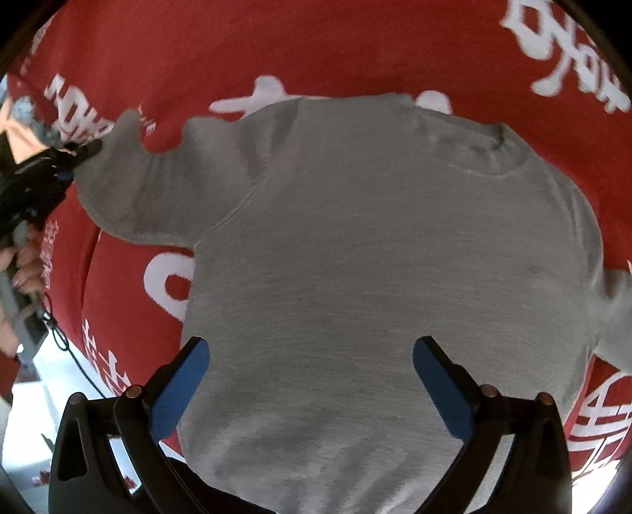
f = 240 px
<question>Need depth of the spot at 147,165 from the camera. [mm]</question>
<answer>250 mm</answer>
<question>Is a grey shirt in the frame?</question>
<answer>Yes</answer>
<question>Judge whether the spot at 417,422 lies more than 90 mm away from the camera.</question>
<answer>Yes</answer>
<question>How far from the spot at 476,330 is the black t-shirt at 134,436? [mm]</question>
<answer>No black t-shirt in view</answer>
